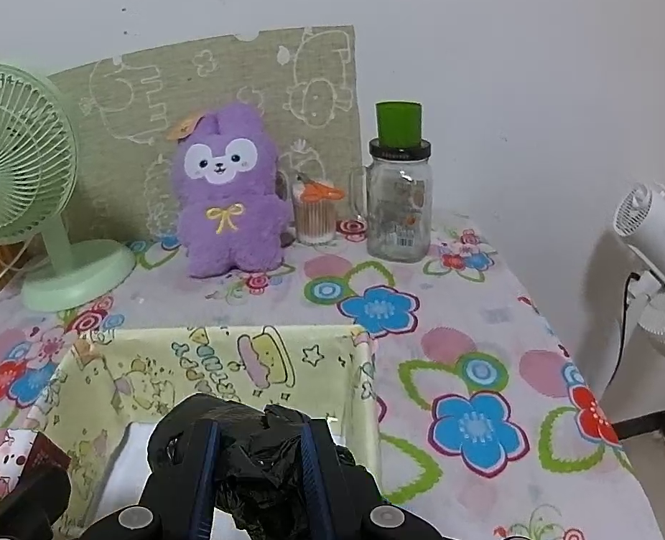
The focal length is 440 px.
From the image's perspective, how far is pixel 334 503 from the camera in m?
0.077

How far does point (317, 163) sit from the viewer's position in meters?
0.621

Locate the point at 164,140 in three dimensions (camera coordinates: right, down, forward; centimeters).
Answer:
(-23.2, -19.0, 57.9)

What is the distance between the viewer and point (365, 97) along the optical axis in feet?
1.909

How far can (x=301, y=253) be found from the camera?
567 mm

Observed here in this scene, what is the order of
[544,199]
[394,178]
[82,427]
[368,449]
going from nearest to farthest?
1. [368,449]
2. [82,427]
3. [394,178]
4. [544,199]

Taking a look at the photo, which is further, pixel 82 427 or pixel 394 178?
pixel 394 178

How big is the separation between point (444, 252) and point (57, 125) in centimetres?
47.6

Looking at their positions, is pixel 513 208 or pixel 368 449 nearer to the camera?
pixel 368 449

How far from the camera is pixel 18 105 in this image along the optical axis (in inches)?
13.14

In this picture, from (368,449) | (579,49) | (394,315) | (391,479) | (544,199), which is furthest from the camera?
(544,199)

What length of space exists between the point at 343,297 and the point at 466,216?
11.41 inches

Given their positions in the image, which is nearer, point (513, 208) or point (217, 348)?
point (217, 348)

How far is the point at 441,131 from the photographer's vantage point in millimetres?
614

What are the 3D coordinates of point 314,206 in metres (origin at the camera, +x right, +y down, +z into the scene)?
(-0.021, -0.081, 0.561)

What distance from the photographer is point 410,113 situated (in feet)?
1.519

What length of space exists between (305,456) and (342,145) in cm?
55.9

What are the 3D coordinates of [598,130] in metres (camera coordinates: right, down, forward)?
(0.454, -0.243, 0.622)

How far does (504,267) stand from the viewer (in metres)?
0.526

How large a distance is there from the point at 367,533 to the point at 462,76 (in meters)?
0.631

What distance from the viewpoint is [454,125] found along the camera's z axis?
612 millimetres

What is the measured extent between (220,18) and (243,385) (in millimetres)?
479

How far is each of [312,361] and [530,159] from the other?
1.800 feet
